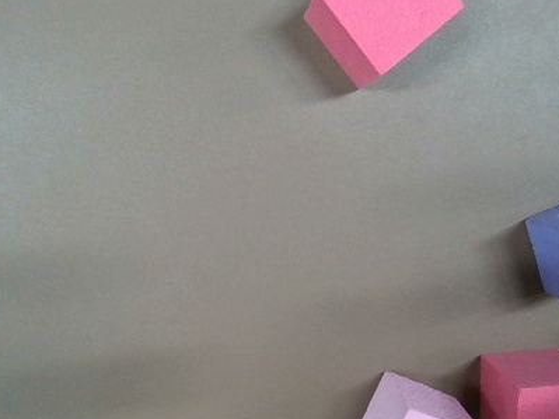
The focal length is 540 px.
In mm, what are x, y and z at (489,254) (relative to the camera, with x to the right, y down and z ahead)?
(152, 33, 391)

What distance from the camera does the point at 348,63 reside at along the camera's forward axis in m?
0.352

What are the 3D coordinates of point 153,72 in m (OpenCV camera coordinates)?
(-0.082, -0.088, 0.362)

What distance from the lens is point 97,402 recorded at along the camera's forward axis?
381 millimetres

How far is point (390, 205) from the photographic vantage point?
382 mm

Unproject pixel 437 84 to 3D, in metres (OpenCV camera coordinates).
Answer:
(0.107, -0.084, 0.375)

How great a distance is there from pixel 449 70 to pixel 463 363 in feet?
0.694

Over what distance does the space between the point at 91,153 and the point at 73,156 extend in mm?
12

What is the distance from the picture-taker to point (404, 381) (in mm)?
382

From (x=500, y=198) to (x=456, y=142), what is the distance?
0.173ft

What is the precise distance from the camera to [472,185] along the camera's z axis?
15.15 inches

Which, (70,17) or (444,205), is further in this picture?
(444,205)

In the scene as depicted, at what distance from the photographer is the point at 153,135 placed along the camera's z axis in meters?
0.366

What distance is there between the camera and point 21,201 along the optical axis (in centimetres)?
36.4

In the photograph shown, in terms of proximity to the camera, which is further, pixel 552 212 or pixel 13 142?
pixel 552 212

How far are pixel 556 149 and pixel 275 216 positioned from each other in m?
0.205

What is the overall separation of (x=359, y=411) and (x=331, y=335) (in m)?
0.064

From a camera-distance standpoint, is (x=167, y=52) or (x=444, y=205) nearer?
(x=167, y=52)

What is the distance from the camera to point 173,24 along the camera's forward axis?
0.360m

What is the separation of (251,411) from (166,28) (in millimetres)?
271

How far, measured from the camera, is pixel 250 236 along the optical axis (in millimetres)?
377
